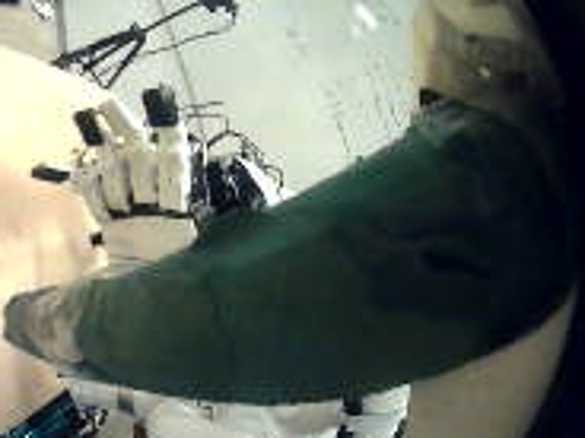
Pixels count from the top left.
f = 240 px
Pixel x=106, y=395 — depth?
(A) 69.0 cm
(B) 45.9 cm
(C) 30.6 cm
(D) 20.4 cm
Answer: (C) 30.6 cm
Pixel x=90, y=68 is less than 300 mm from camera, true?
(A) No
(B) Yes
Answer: (A) No
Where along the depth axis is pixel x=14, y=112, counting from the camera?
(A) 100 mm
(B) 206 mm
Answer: (B) 206 mm
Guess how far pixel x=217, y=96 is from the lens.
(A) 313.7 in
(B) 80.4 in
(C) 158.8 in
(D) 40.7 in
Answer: (D) 40.7 in
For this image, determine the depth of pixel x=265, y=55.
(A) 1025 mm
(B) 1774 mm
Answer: (A) 1025 mm
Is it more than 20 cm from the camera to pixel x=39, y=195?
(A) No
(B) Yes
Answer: (B) Yes
